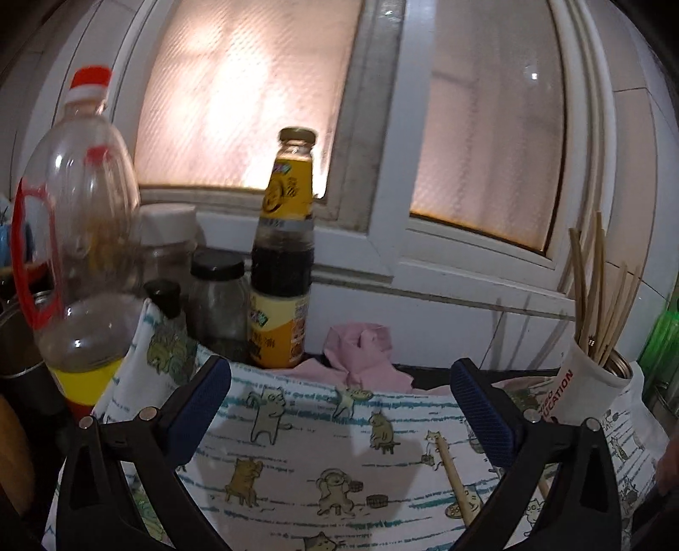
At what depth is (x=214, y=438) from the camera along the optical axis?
0.533 feet

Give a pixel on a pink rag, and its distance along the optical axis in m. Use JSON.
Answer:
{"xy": [360, 352], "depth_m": 0.255}

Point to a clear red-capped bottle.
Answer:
[80,254]

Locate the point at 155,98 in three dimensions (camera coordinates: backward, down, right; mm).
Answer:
(-238, -270, -266)

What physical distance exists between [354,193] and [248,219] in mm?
120

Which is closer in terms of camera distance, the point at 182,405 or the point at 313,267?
the point at 182,405

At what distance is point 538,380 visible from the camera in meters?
0.275

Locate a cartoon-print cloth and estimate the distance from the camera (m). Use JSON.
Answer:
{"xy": [322, 462], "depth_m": 0.172}

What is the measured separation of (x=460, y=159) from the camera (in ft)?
1.046

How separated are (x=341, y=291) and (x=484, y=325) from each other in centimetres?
19.2

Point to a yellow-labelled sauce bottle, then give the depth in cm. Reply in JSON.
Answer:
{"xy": [284, 271], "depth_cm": 21.9}

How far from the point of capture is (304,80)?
0.790ft

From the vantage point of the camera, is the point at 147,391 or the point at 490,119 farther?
the point at 490,119

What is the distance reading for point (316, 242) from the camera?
0.274 meters

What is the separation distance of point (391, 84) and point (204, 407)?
0.308m

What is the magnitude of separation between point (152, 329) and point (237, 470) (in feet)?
0.389

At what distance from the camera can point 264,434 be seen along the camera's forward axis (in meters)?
0.181

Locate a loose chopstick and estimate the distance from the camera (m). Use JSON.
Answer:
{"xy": [454, 474], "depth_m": 0.159}

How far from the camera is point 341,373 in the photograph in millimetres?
248

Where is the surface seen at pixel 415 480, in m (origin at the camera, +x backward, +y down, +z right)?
(-0.160, 0.160, 0.063)

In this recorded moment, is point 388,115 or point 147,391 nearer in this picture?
point 147,391

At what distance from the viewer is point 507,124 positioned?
28.8 cm
